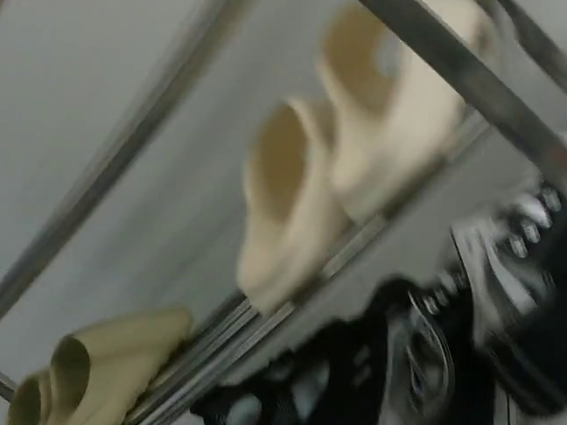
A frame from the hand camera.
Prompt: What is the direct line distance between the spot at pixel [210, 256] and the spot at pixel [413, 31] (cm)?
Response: The 3D distance between the spot at pixel [210, 256] and the spot at pixel [413, 31] comes to 62.4 cm.

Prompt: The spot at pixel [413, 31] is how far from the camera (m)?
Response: Seen from the camera, the spot at pixel [413, 31] lies at a depth of 0.413 m.

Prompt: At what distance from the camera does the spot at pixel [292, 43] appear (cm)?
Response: The z-distance from the camera to the spot at pixel [292, 43] is 84.6 cm.

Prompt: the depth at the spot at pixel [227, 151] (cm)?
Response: The spot at pixel [227, 151] has a depth from the camera of 92.5 cm.

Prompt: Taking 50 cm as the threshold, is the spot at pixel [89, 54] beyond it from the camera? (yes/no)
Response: Yes

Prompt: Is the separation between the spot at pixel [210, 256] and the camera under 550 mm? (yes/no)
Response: No

